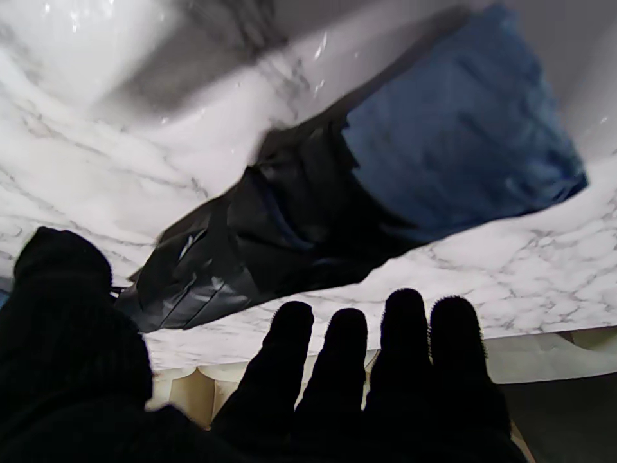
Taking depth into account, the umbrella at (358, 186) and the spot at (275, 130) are 4.3 cm apart.
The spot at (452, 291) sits 27.3 cm from the camera.
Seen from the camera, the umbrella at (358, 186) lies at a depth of 10.0 cm.
